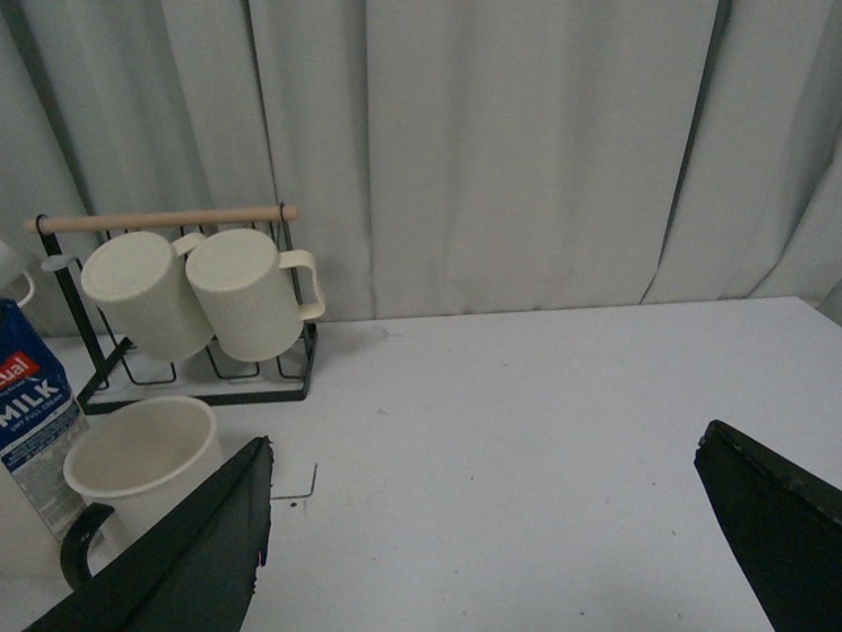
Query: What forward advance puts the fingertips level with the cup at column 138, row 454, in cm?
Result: Approximately 21.0 cm.
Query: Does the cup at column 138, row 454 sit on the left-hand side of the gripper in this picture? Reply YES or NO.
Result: YES.
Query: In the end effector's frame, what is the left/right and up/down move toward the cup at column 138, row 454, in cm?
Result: Left 22.0 cm / down 21.0 cm.
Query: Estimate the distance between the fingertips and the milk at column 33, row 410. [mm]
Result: Approximately 323 mm.
